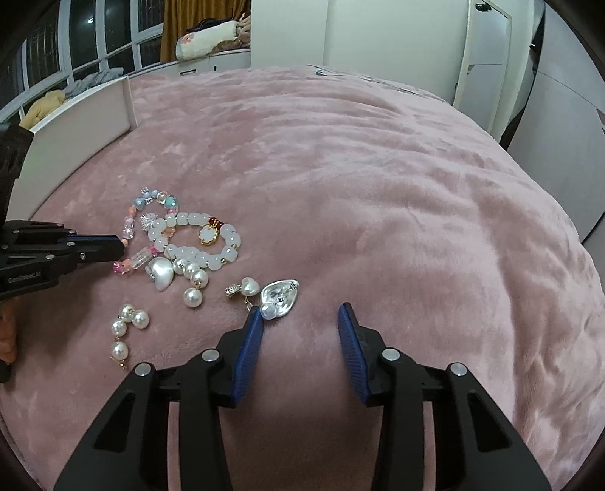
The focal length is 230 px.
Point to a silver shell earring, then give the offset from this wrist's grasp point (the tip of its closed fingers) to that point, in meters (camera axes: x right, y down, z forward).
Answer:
(280, 297), offset (-0.013, -0.012, -0.007)

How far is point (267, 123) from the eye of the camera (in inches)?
10.19

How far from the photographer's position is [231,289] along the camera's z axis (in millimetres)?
128

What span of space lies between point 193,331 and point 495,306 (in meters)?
0.190

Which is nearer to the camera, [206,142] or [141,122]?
[206,142]

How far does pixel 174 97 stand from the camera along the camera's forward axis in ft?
1.219

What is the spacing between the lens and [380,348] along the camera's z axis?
8.3cm

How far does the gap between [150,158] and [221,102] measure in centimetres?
19.0

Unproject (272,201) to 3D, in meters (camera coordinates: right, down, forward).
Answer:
(-0.022, -0.037, 0.166)

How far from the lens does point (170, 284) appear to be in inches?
5.16

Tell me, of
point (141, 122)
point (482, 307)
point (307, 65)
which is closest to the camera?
point (482, 307)

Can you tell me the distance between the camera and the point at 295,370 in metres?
0.100

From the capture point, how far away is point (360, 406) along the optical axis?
8.7cm

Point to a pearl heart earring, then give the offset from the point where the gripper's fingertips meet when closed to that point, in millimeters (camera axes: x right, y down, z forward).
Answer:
(246, 288), offset (-32, -16, -4)

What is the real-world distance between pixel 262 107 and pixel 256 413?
0.363 m

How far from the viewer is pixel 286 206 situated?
6.41 inches

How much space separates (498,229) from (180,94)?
60.3 cm

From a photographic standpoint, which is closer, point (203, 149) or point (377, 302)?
point (377, 302)

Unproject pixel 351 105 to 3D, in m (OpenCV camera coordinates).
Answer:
(0.076, -0.231, 0.311)
